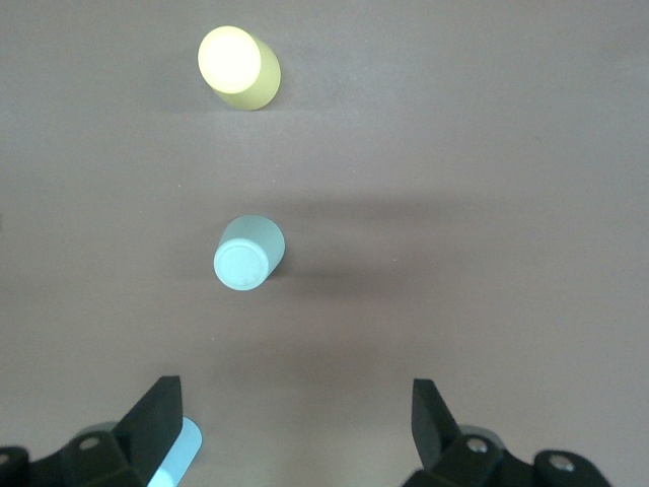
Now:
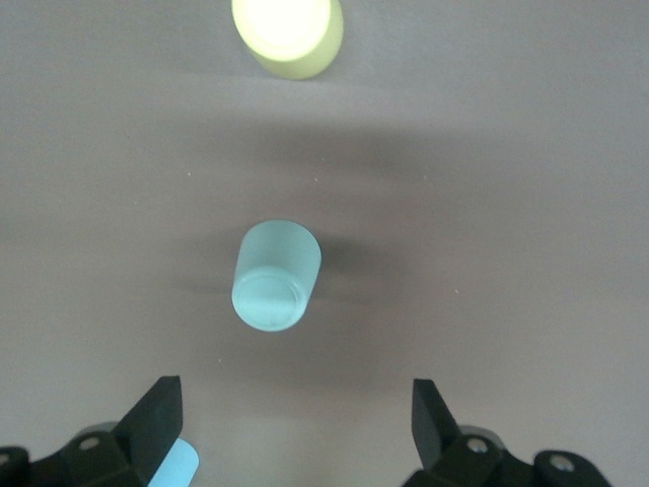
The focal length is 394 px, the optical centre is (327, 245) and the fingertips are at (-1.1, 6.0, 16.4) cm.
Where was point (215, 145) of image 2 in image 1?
[197, 162]
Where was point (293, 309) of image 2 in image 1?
[260, 271]
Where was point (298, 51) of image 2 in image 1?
[243, 86]
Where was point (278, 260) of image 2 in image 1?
[246, 235]
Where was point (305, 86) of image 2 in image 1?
[258, 114]
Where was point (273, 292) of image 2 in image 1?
[243, 258]
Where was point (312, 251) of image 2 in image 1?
[276, 234]
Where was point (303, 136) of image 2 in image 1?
[261, 150]
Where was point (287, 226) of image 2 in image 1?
[255, 217]
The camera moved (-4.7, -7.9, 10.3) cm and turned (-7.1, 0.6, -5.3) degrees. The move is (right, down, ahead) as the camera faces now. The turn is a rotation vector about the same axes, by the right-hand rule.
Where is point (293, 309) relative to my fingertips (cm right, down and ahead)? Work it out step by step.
Same point in image 1: (260, 271)
Lens distortion: small
Without the rotation = (260, 271) rotated by (7.1, -0.6, 5.3) degrees = (256, 216)
Shift in y = 216 - 309 = -93 px
Pixels from centre = 216 - 245 = -29 px
Depth = (focal length · move down - pixels from centre · move ahead) / shift = (394 · (-7.9) - (-29) · 10.3) / (-93) = (-3112.6 - (-298.7)) / (-93) = -2813.9 / (-93) = 30.3 cm
Right of the camera = (x - centre x) · depth / focal length = (293 - 327) · 30.3 / 394 = -2.6 cm
Down from the camera = (y - centre y) · depth / focal length = (309 - 245) · 30.3 / 394 = 4.9 cm
Offset = (right, down, depth) - fingertips = (-2.6, 4.9, 30.3) - (-1.1, 6.0, 16.4) = (-1.5, -1.1, 13.9) cm
Between the fingers? no
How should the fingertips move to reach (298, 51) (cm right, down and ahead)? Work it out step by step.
Same point in image 1: (243, 86)
Lens distortion: small
Without the rotation = (243, 86) rotated by (7.1, -0.6, 5.3) degrees = (252, 18)
Shift in x = 252 - 298 = -46 px
Pixels from centre = 252 - 327 = -75 px
Depth = (focal length · move right - pixels from centre · move ahead) / shift = (394 · (-4.7) - (-75) · 10.3) / (-46) = (-1851.8 - (-772.5)) / (-46) = -1079.3 / (-46) = 23.5 cm
Right of the camera = (x - centre x) · depth / focal length = (298 - 327) · 23.5 / 394 = -1.7 cm
Down from the camera = (y - centre y) · depth / focal length = (51 - 245) · 23.5 / 394 = -11.6 cm
Offset = (right, down, depth) - fingertips = (-1.7, -11.6, 23.5) - (-1.1, 6.0, 16.4) = (-0.6, -17.6, 7.1) cm
Between the fingers? no
